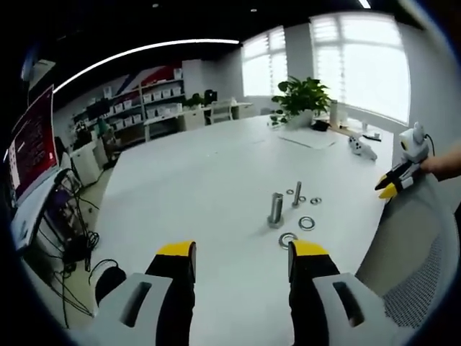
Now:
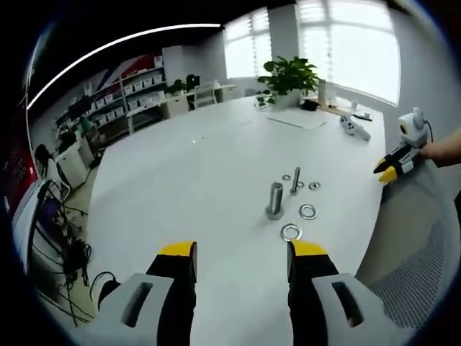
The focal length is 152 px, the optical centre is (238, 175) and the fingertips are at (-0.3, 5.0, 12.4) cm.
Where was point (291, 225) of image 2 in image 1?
[290, 234]
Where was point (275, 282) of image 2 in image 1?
[275, 286]
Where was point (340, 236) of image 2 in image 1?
[336, 247]
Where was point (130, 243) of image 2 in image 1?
[137, 237]
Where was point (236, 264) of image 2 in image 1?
[235, 266]
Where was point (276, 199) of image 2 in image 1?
[277, 208]
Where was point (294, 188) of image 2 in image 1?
[296, 201]
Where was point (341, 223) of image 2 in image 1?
[338, 236]
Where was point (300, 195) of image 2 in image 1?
[301, 208]
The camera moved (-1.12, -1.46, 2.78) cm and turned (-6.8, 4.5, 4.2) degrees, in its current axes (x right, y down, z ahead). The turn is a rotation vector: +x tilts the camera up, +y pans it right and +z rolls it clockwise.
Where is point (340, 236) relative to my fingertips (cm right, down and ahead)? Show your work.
Match in image 1: (336, 247)
Lens distortion: large, but it mostly cancels out here
Corrected for the turn = (336, 247) rotated by (6.8, -4.5, -4.2) degrees = (320, 217)
Shift in x = 320 - 340 = -20 px
Pixels from centre = 320 - 238 = 82 px
Depth = (focal length * move right - pixels from centre * move ahead) / shift = (152 * (-1.12) - 82 * 2.78) / (-20) = (-170.24 - 227.96) / (-20) = -398.2 / (-20) = 19.9 cm
Right of the camera ≈ 17.0 cm
Down from the camera ≈ 10.2 cm
Offset = (right, down, depth) - fingertips = (17.0, 10.2, 19.9) - (-0.3, 5.0, 12.4) = (17.3, 5.2, 7.5) cm
Would the fingertips close on that exact spot? no
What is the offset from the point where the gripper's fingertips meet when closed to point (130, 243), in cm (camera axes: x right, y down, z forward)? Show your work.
Match in image 1: (137, 237)
Lens distortion: large, but it mostly cancels out here
Corrected for the turn = (137, 237) rotated by (6.8, -4.5, -4.2) degrees = (128, 227)
Shift in y = 227 - 243 = -16 px
Pixels from centre = 227 - 175 = 52 px
Depth = (focal length * move down - pixels from centre * move ahead) / shift = (152 * (-1.46) - 52 * 2.78) / (-16) = (-221.92 - 144.56) / (-16) = -366.48 / (-16) = 22.9 cm
Right of the camera ≈ -22.1 cm
Down from the camera ≈ 13.8 cm
Offset = (right, down, depth) - fingertips = (-22.1, 13.8, 22.9) - (-0.3, 5.0, 12.4) = (-21.8, 8.8, 10.5) cm
Would the fingertips close on that exact spot? no
